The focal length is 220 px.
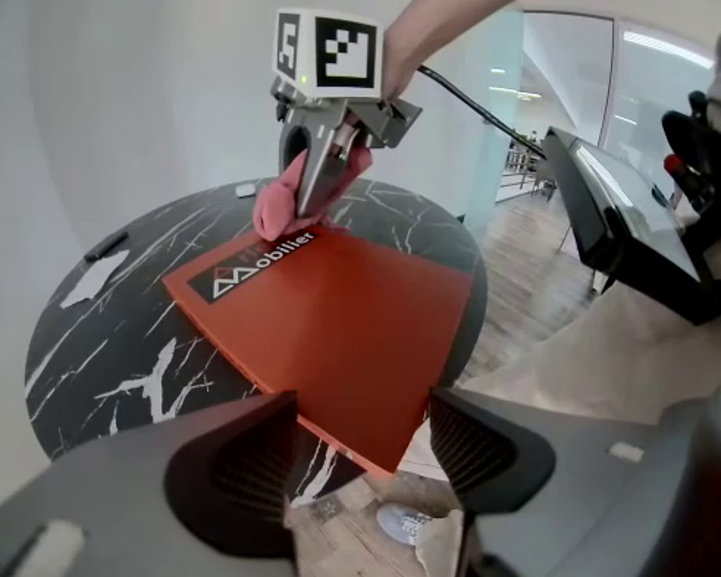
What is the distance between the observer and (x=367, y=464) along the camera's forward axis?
99 millimetres

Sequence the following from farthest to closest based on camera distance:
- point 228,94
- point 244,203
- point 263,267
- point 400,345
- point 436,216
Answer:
point 228,94, point 244,203, point 436,216, point 263,267, point 400,345

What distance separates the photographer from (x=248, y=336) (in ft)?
0.397

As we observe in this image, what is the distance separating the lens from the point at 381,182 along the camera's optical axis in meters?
0.544

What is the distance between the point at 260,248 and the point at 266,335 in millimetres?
130

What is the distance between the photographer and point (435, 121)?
109.1 cm

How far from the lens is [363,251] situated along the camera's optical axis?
0.561ft

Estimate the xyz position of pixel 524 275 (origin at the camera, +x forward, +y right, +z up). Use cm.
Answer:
(149.1, 127.7, 9.8)

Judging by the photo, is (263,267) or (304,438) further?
(263,267)

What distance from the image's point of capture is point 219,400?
132 millimetres

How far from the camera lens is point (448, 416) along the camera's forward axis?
75mm

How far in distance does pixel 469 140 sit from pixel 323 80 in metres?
1.716

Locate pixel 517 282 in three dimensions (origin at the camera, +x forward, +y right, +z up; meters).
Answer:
(1.430, 1.154, 0.039)

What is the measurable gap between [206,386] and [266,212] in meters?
0.160

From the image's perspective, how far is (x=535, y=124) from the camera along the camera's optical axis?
2630mm

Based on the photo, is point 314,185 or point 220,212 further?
point 220,212

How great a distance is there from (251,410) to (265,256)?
17.1cm

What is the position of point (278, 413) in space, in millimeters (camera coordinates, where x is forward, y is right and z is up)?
(71, -29, -45)

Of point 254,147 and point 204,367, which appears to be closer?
point 204,367

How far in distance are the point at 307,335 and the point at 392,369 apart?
1.95 inches

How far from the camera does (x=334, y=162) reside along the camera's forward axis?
0.615 ft

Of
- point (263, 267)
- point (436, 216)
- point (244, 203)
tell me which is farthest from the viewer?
point (244, 203)

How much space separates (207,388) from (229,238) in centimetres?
24.6
